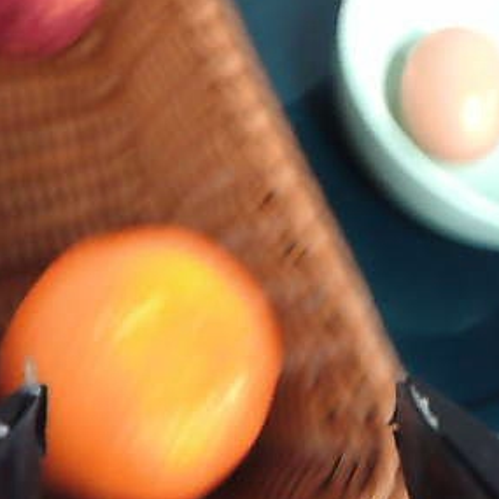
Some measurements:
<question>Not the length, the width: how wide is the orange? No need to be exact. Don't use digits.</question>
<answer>seven centimetres</answer>
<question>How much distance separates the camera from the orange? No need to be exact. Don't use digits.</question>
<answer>twenty-one centimetres</answer>
